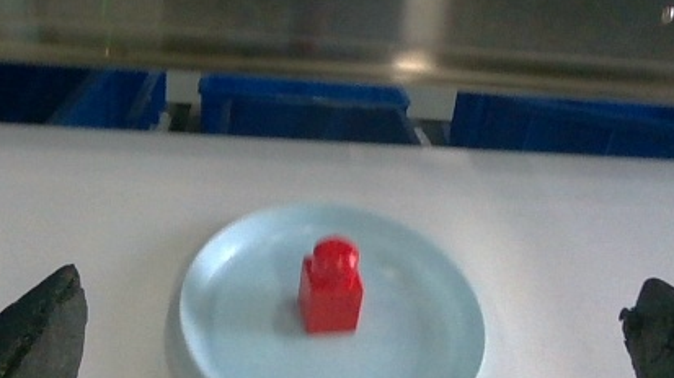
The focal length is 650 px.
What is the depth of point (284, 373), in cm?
36.5
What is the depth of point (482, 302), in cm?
42.4
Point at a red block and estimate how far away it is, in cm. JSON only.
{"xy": [332, 289], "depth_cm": 37.8}
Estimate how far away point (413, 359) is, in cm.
38.0
